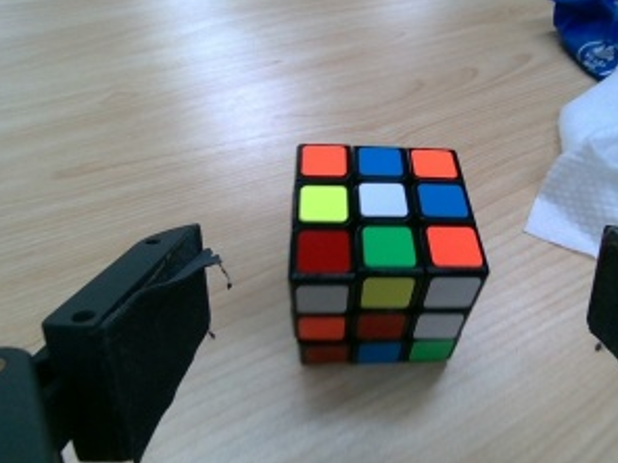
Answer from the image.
The longest side of the cube at column 385, row 251 is approximately 3.0 inches.
The real width of the cube at column 385, row 251 is roughly 2.1 inches.
